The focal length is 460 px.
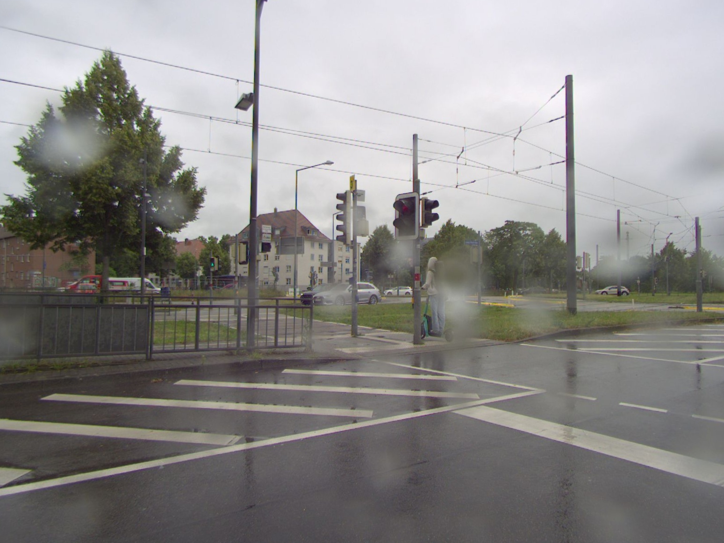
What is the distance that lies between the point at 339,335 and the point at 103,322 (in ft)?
18.7

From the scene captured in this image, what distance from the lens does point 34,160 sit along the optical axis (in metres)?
24.4

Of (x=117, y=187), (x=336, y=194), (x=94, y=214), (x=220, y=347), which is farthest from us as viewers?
(x=94, y=214)

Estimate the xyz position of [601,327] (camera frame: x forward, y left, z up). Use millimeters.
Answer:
(12499, -6326, -1428)

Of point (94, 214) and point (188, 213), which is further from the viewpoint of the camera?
point (188, 213)

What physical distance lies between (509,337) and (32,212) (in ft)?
87.7

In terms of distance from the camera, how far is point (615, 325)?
518 inches

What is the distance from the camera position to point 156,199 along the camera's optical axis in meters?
30.3

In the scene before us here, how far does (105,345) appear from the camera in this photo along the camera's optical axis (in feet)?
21.8

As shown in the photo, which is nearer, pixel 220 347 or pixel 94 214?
pixel 220 347

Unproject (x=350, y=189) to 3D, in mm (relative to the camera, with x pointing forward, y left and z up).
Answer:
(12251, 307, 2097)

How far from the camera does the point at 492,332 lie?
11.2 meters

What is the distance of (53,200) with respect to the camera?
91.4 feet

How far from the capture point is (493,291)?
79.0 m

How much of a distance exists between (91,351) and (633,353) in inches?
362

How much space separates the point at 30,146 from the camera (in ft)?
82.9

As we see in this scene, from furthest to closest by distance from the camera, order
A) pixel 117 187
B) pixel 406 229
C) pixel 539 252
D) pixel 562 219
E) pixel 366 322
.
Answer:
pixel 539 252 → pixel 117 187 → pixel 562 219 → pixel 366 322 → pixel 406 229

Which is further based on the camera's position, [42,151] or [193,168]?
[193,168]

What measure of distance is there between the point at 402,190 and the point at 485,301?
58.1 ft

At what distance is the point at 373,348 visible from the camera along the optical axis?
9074mm

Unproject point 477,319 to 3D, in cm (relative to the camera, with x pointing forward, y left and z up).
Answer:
(1470, -363, -146)

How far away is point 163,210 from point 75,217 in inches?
236

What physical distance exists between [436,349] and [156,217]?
24203mm
